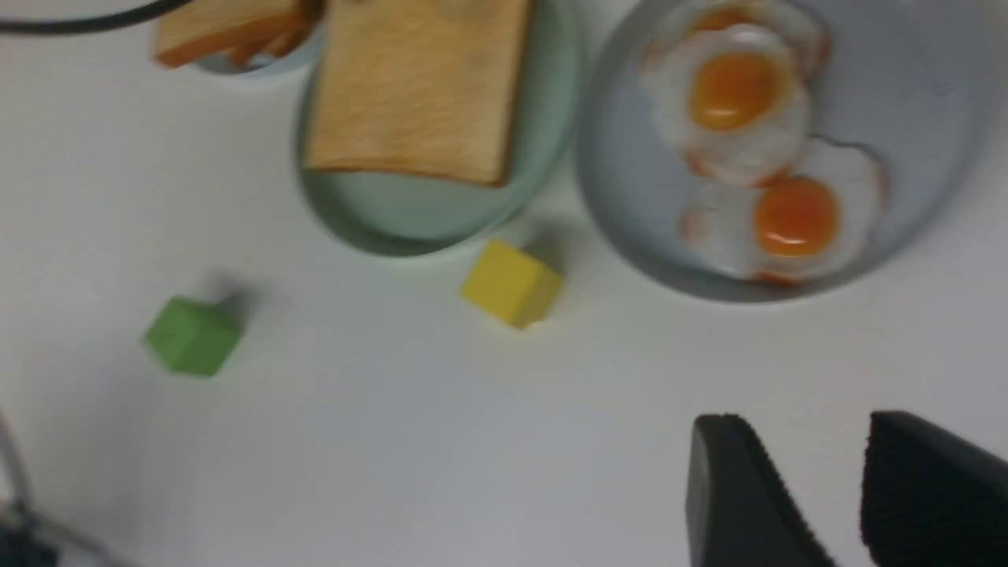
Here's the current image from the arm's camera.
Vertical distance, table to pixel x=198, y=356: 22 mm
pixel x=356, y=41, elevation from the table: 42 mm
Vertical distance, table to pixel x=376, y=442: 0 mm
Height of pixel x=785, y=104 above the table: 16 mm
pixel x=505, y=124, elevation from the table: 18 mm
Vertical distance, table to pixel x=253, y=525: 0 mm
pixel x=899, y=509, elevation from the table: 225 mm
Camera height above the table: 348 mm
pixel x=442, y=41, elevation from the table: 42 mm
